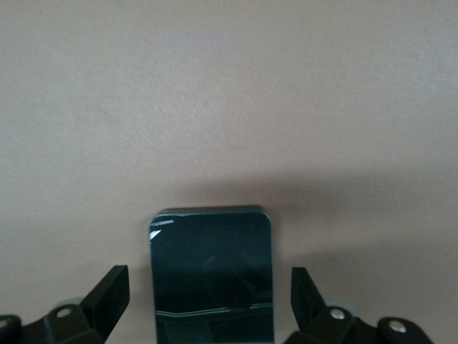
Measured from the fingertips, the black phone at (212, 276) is 0.3 centimeters away.
